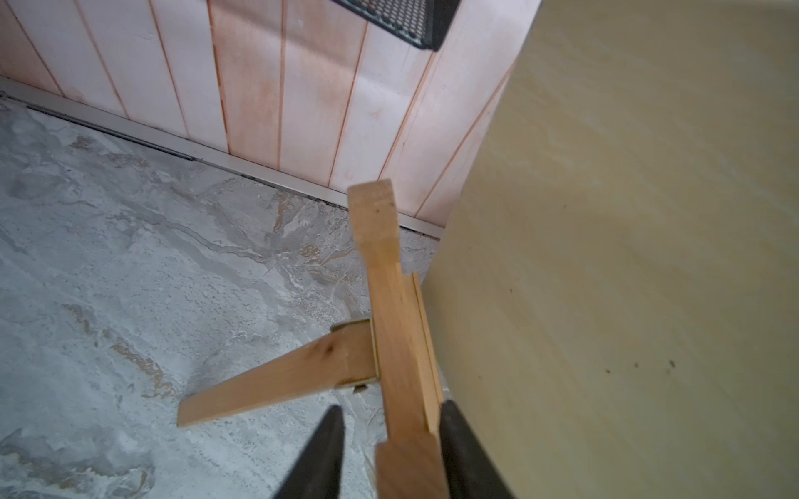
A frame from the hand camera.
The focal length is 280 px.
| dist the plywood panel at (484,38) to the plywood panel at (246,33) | 8.3 in |
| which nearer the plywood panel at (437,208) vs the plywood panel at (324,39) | the plywood panel at (324,39) |
